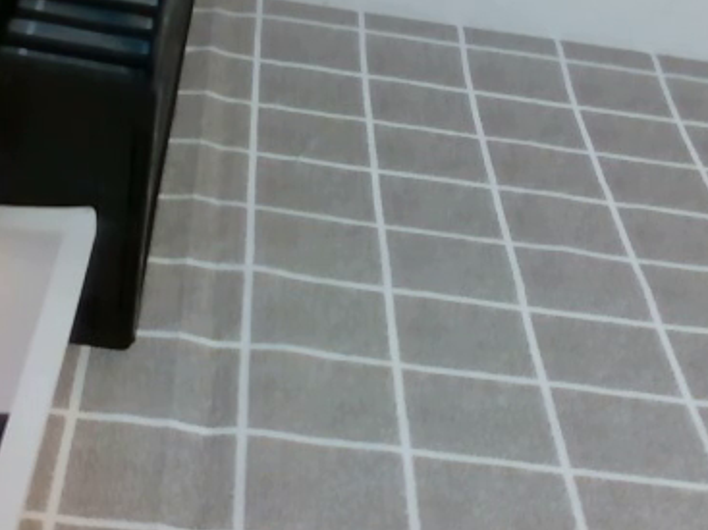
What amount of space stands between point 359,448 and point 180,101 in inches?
8.13

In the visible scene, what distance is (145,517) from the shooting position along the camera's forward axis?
0.303m

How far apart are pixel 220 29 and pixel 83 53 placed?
0.073 meters

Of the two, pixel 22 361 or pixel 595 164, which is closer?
pixel 22 361

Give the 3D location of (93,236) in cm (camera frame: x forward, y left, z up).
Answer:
(32.3, 7.3, 0.8)

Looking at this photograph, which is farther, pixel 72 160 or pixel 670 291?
pixel 670 291

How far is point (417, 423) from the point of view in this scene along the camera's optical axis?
14.03 inches

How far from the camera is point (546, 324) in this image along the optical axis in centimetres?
41.2

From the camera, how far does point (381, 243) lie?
0.433 metres

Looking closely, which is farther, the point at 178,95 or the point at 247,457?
the point at 178,95

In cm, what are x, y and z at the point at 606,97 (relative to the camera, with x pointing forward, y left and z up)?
(56.8, -11.9, 7.8)

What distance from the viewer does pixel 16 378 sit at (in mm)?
271

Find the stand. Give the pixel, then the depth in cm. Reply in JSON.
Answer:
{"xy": [107, 103], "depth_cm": 30.4}

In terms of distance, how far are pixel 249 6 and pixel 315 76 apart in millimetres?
69

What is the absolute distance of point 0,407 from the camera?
10.32 inches

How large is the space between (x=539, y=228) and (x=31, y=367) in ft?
0.800

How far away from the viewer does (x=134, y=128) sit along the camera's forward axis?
0.309 meters

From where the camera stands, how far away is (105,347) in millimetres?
354
